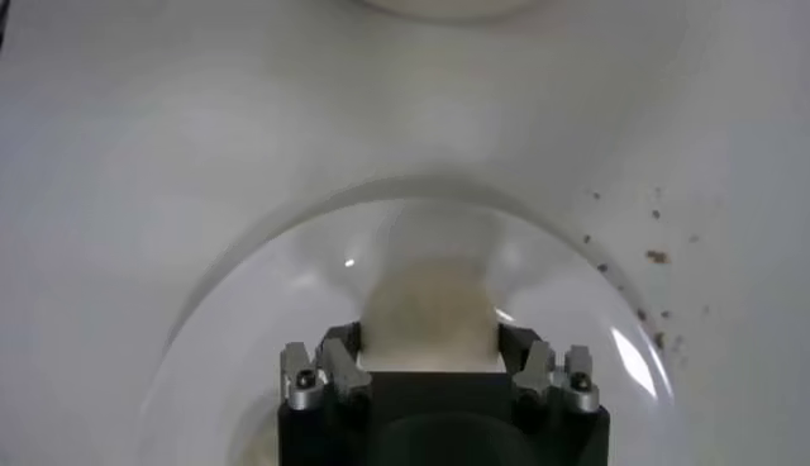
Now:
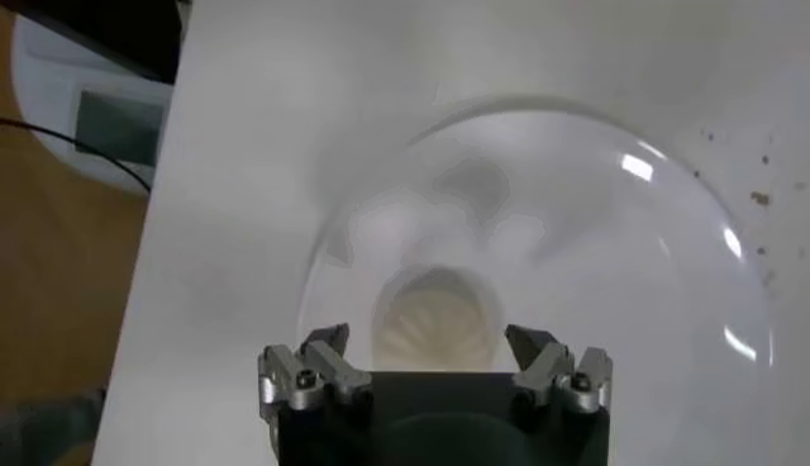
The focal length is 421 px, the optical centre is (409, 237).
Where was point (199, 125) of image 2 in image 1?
[4, 247]
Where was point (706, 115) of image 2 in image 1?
[589, 173]
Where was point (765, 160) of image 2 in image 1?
[655, 214]
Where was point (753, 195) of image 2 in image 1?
[649, 254]
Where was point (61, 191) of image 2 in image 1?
out of view
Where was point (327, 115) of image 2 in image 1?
[162, 219]
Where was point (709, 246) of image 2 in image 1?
[603, 323]
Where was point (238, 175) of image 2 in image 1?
[57, 301]
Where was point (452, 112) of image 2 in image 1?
[308, 199]
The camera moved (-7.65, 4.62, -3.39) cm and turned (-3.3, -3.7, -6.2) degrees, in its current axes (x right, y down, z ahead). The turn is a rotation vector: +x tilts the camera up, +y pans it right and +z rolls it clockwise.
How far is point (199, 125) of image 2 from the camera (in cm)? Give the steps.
Match in image 1: (4, 247)
Lens distortion: small
Corrected for the turn = (4, 247) rotated by (3.3, 3.7, 6.2) degrees = (55, 183)
Disparity in x = 55 - 199 = -144 px
Pixels from centre = 55 - 409 = -354 px
Depth = (focal length * move right - pixels from centre * move ahead) / disparity = (421 * (-7.65) - (-354) * (-3.39)) / (-144) = (-3220.65 - 1200.06) / (-144) = -4420.71 / (-144) = 30.7 cm
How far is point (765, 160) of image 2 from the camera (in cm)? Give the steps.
Match in image 1: (655, 214)
Lens distortion: small
Corrected for the turn = (655, 214) rotated by (3.3, 3.7, 6.2) degrees = (696, 218)
Disparity in x = 696 - 765 = -69 px
Pixels from centre = 696 - 409 = 287 px
Depth = (focal length * move right - pixels from centre * move ahead) / disparity = (421 * (-7.65) - 287 * (-3.39)) / (-69) = (-3220.65 - (-972.93)) / (-69) = -2247.72 / (-69) = 32.6 cm
